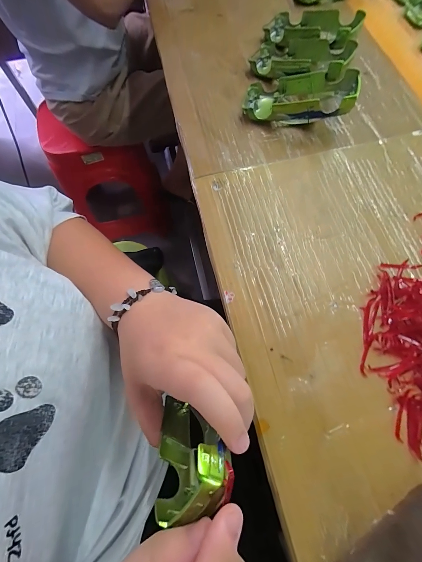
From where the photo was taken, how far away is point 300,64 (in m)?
0.315

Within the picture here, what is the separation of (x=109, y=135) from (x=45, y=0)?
255mm

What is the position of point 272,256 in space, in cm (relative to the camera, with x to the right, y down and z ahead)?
(6.4, -2.6, 26.3)

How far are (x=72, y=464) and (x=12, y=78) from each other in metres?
1.440

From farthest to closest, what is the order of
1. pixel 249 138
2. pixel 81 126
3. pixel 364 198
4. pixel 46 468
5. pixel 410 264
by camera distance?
pixel 81 126 > pixel 249 138 > pixel 364 198 > pixel 410 264 > pixel 46 468

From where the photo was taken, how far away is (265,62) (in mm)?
364

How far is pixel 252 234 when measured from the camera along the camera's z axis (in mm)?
272

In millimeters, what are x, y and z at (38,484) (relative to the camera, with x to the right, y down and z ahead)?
(-126, 149, 184)

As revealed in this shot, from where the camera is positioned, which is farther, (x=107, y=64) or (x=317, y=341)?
(x=107, y=64)

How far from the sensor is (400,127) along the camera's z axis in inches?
12.53

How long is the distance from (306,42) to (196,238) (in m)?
0.759

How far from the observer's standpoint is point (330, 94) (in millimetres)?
312

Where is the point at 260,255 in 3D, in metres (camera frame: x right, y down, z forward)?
(0.052, -0.026, 0.263)

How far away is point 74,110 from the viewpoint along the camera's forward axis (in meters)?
0.619

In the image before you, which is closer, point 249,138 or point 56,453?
point 56,453

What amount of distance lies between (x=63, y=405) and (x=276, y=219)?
0.265 meters

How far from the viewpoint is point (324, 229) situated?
0.274m

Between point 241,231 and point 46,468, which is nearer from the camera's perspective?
point 46,468

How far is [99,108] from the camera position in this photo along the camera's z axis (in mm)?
611

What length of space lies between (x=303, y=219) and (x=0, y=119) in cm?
192.8

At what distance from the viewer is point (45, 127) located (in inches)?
44.59

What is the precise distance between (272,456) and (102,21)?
0.660 meters

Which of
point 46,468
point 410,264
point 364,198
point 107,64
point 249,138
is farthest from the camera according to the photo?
point 107,64
